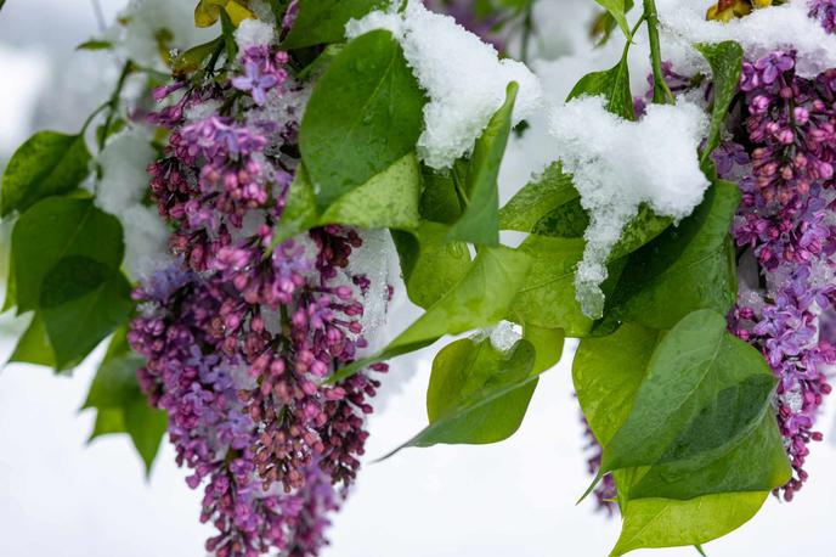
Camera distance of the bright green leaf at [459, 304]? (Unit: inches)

16.9 in

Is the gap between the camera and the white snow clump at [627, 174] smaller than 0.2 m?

no

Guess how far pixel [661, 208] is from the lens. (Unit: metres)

0.463 m

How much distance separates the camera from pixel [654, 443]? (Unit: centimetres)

45.9 cm

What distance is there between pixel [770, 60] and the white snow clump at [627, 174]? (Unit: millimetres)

63 mm

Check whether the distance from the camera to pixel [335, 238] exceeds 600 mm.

no

